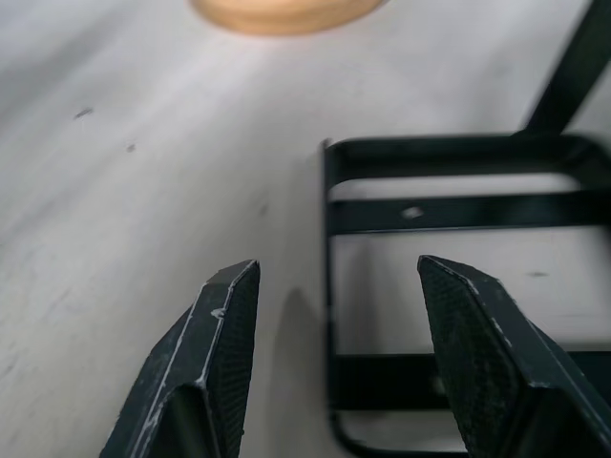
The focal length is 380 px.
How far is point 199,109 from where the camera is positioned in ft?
0.56

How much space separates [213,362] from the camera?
63 mm

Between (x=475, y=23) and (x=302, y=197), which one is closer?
(x=302, y=197)

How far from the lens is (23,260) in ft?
0.44

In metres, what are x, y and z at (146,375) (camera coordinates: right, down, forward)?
(-0.025, 0.024, 0.061)

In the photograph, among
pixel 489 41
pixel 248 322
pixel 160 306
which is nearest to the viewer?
pixel 248 322

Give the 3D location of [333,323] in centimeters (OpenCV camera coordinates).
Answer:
(1.0, 2.8, 11.2)

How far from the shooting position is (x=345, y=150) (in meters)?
0.14

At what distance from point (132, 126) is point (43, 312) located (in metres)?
0.09

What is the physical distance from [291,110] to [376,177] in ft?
0.17

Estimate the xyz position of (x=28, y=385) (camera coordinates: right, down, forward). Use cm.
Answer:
(-8.1, 4.7, 11.1)

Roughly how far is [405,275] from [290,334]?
0.04 m

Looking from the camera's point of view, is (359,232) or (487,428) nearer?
(487,428)

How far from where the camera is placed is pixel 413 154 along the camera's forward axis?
0.468 ft

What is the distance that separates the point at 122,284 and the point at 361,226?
0.08 m

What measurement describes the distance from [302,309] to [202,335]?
0.05m

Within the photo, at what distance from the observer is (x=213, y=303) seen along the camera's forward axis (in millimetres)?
72

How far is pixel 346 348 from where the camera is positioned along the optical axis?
0.11 meters

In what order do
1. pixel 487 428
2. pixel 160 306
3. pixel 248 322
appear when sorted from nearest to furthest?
1. pixel 487 428
2. pixel 248 322
3. pixel 160 306

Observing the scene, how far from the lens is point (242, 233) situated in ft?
0.44

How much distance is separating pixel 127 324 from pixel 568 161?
16.6 cm

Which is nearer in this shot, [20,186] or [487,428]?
[487,428]

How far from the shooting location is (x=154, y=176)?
15.2 centimetres
